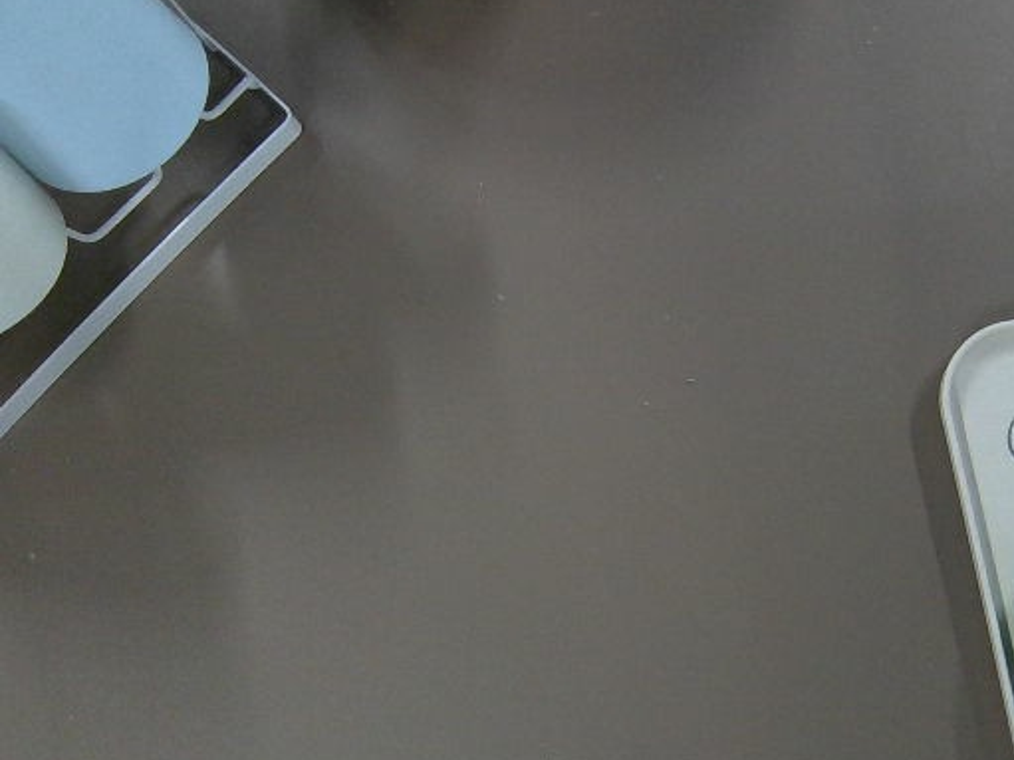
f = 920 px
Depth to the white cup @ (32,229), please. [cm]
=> 31.1 centimeters
